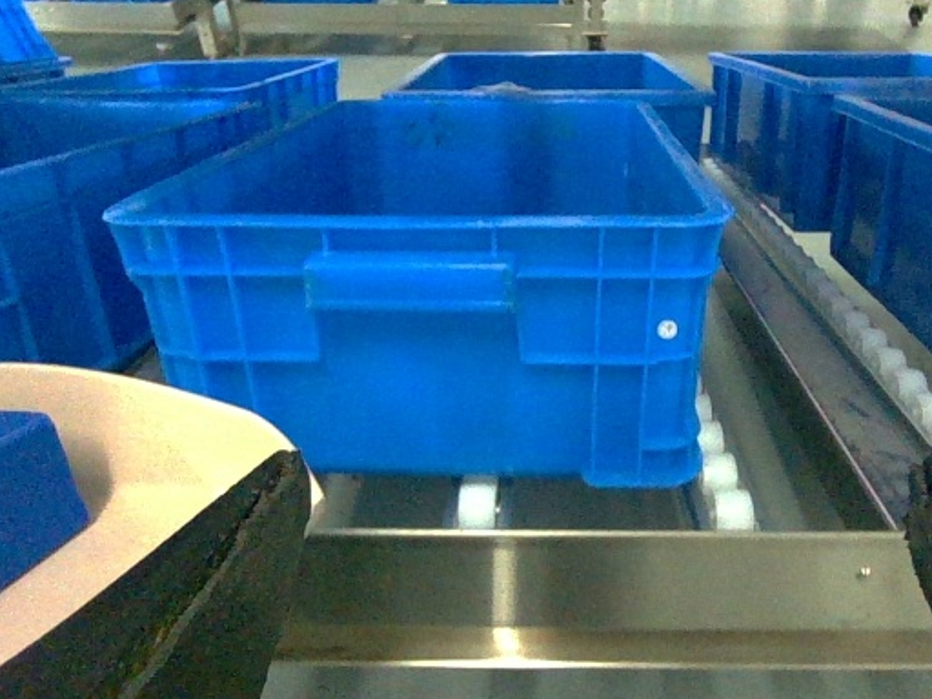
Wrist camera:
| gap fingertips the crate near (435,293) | 0.27 m |
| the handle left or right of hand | Left |
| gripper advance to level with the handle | 0.24 m |
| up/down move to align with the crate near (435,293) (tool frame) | 0.10 m down |
